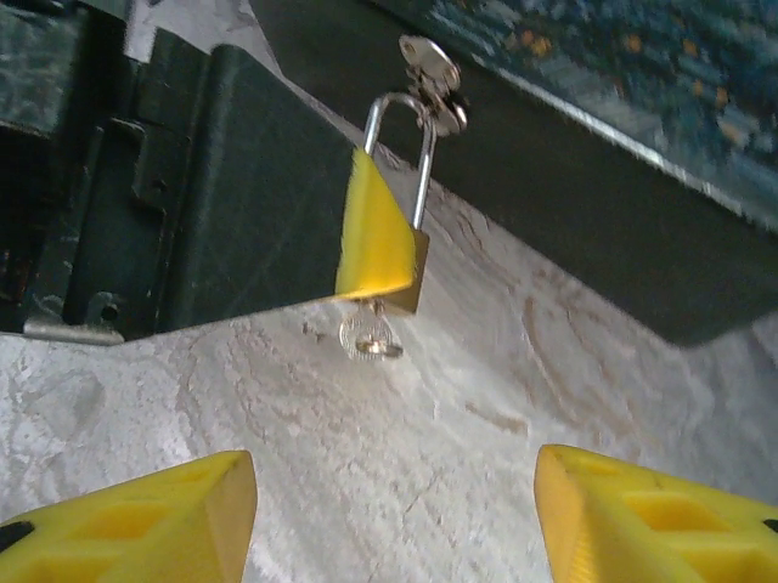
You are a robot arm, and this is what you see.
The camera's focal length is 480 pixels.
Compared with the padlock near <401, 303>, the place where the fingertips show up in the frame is lower.
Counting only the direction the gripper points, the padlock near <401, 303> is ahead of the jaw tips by 60 millimeters.
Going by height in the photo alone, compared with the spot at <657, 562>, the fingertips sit higher.
